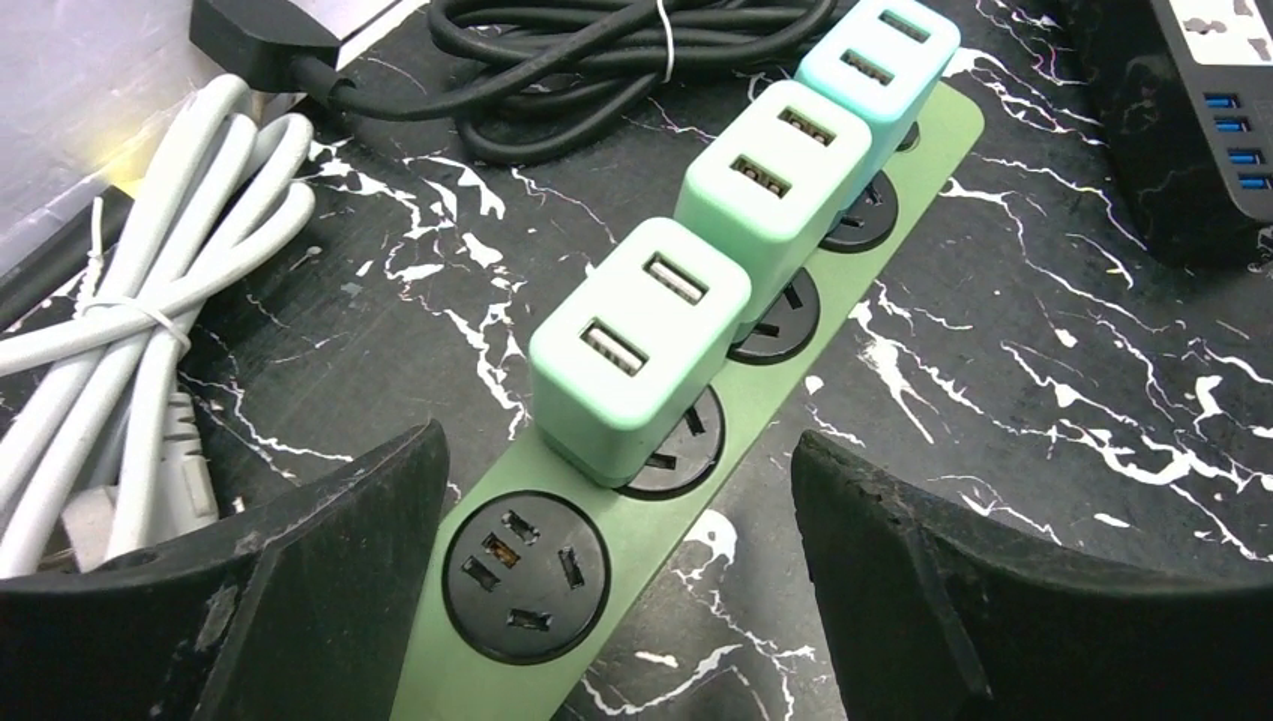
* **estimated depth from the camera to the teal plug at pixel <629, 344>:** 11 cm
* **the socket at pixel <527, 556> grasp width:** 4 cm
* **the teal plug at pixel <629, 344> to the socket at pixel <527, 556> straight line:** 6 cm
